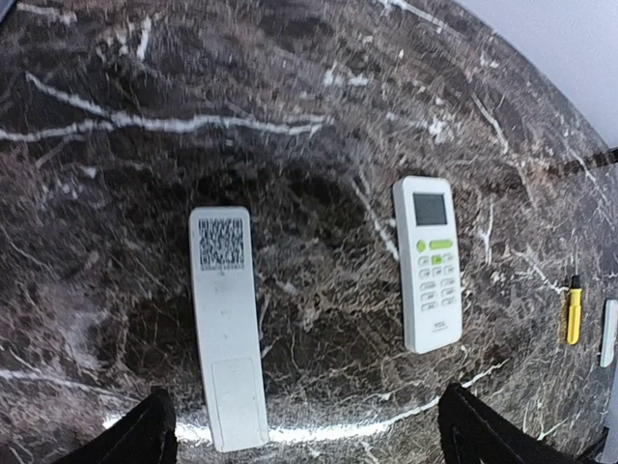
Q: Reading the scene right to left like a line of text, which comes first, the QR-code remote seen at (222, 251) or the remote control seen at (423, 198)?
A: the remote control
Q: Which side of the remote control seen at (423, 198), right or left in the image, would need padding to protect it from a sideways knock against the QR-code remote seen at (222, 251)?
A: left
